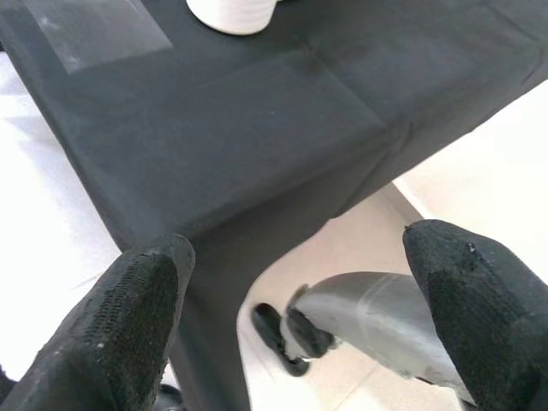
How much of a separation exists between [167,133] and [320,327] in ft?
1.360

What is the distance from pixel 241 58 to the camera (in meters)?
0.229

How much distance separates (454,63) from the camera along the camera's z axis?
29.6 cm

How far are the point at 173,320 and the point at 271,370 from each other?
813mm

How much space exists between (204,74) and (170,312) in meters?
0.172

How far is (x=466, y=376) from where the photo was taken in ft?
0.236

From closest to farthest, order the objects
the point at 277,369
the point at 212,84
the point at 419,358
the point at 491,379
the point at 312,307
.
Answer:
the point at 491,379, the point at 212,84, the point at 419,358, the point at 312,307, the point at 277,369

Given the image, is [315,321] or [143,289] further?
[315,321]

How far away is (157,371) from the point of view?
0.076 m

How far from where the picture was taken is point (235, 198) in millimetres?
179

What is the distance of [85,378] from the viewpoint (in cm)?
5.6

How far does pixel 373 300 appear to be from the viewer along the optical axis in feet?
1.302

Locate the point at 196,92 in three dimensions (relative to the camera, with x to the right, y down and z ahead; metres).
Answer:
(-0.049, -0.067, 0.207)

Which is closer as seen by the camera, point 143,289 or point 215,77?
point 143,289

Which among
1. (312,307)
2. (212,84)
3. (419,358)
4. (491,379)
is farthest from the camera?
(312,307)

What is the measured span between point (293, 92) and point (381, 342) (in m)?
0.288

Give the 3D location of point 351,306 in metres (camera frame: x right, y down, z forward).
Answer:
(0.089, 0.125, 0.424)

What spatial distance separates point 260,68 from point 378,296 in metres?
0.284

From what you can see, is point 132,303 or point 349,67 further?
point 349,67

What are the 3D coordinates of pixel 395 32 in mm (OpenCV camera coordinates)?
(100, -149, 296)

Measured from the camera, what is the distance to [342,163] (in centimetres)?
22.0

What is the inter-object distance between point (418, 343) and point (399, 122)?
8.36 inches

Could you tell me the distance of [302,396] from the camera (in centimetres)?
80.4
